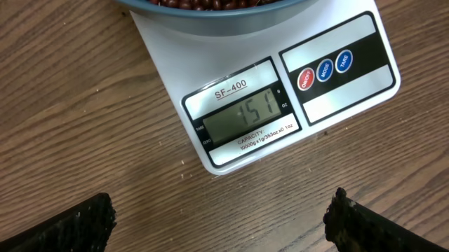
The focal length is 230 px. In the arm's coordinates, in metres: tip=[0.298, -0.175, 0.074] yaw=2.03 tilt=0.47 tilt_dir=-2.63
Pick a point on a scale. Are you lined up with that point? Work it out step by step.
Scale: at (264, 86)
Going straight down, the gripper lands at: (226, 175)
Gap right in the picture ≈ 0.025 m
Gap up in the picture ≈ 0.062 m
Picture right, in the arm's axes = (cos(yaw), sin(yaw)) = (cos(2.03), sin(2.03)) = (-0.443, 0.896)
Picture up, in the arm's axes = (-sin(yaw), cos(yaw)) = (-0.896, -0.443)
Move = gap right * picture right + gap up * picture up = 0.025 * (-0.443, 0.896) + 0.062 * (-0.896, -0.443) = (-0.067, -0.005) m
Target = tip + move = (0.298, -0.175) + (-0.067, -0.005) = (0.231, -0.180) m
Distance to move = sqrt((-0.067)^2 + (-0.005)^2) = 0.067 m
Lined up (within 0.02 m)? 0.067 >= 0.02, so no
